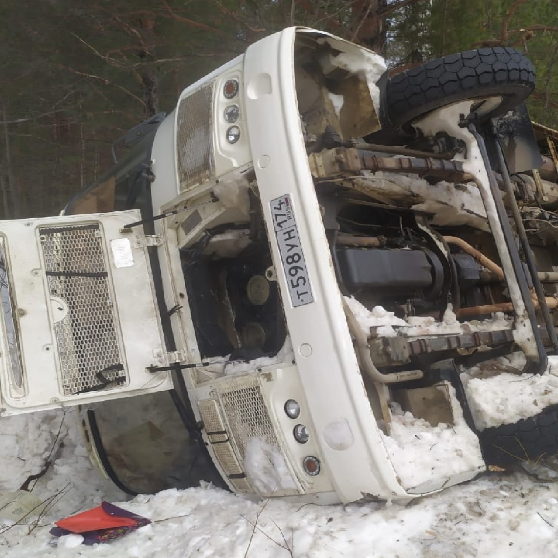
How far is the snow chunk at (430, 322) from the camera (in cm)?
269.5
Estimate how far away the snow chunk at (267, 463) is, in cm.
248.0
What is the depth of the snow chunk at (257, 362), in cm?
250.2
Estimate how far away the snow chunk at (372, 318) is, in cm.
243.0
